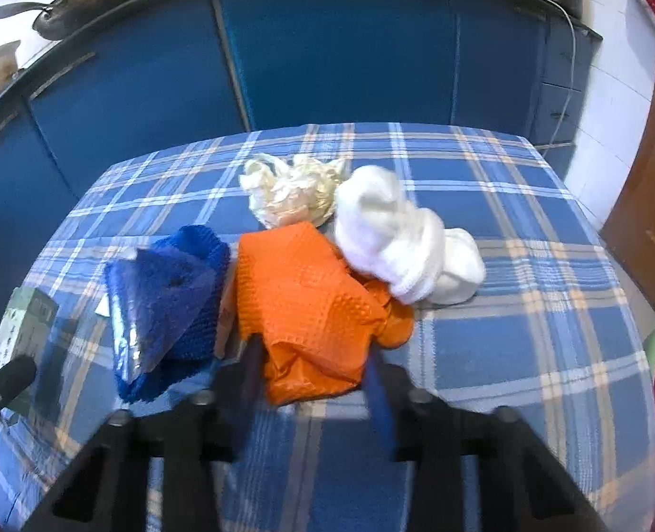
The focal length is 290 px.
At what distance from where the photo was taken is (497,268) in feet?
0.491

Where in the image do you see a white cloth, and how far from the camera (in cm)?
(396,233), 11.6 cm

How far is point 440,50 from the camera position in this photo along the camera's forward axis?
456 mm

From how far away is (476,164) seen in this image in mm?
219

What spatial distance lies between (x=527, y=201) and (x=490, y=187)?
0.107 ft

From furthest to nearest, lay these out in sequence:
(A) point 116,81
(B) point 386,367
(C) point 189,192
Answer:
1. (A) point 116,81
2. (C) point 189,192
3. (B) point 386,367

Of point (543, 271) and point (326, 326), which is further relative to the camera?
point (543, 271)

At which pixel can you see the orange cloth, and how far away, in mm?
(310, 304), 111 mm

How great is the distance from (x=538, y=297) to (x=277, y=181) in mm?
160

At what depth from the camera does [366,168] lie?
0.116m

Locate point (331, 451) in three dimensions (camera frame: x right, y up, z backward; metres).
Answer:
(0.003, -0.075, -0.102)

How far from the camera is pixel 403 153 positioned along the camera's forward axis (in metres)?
0.237

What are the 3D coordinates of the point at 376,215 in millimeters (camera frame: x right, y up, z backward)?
(19, 19, -110)

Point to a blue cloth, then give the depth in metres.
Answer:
(169, 304), 0.098 metres

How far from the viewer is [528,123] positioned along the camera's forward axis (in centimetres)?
67.5

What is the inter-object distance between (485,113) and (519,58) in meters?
0.212

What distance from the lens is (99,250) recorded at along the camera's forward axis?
206mm

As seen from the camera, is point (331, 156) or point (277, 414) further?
point (331, 156)

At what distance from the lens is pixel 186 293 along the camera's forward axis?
4.17 inches

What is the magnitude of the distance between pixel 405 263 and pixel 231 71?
0.467m
